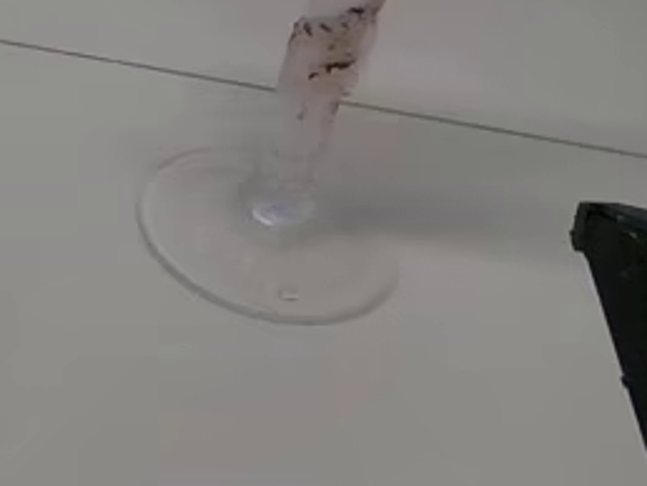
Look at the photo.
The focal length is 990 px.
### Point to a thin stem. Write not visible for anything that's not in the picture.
(314, 83)

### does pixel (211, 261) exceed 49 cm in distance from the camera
No.

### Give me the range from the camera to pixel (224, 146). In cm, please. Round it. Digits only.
30

